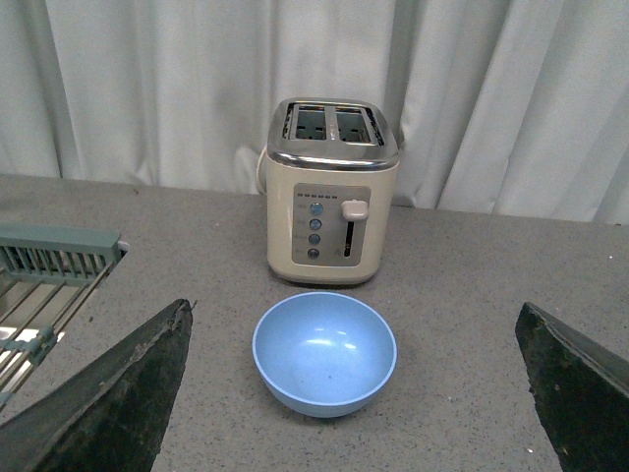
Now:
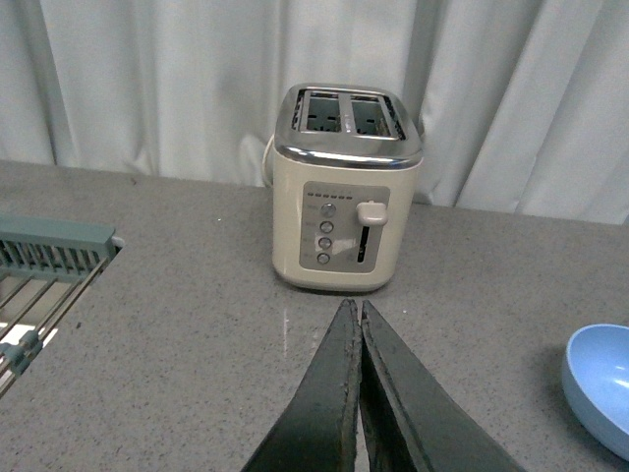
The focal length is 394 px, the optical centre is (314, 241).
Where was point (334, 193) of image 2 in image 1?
[321, 193]
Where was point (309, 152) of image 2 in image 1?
[298, 157]
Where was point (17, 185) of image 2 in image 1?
[25, 197]
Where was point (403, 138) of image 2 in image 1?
[382, 143]
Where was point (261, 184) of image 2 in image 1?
[256, 191]
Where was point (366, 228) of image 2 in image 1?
[350, 224]
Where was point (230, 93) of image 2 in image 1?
[225, 108]
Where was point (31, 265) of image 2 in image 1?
[42, 270]
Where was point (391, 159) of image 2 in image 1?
[371, 162]
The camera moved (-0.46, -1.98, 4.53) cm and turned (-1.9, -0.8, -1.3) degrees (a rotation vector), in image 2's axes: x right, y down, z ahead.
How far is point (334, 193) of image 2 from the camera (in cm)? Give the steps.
Match in image 1: (321, 193)
Lens distortion: small
Without the rotation = (321, 193) rotated by (1.9, 0.8, 1.3) degrees = (328, 180)
Disparity in y = 180 - 193 = -13 px
Pixels from centre = 180 - 241 = -61 px
Depth = (focal length * move down - pixels from centre * move ahead) / disparity = (394 * (-1.98) - (-61) * 4.53) / (-13) = (-780.12 - (-276.33)) / (-13) = -503.79 / (-13) = 38.8 cm
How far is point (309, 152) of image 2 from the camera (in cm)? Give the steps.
Match in image 1: (298, 157)
Lens distortion: small
Without the rotation = (298, 157) rotated by (1.9, 0.8, 1.3) degrees = (305, 143)
Disparity in y = 143 - 152 = -9 px, too small to triangulate
Estimated depth ~ 36.8 cm
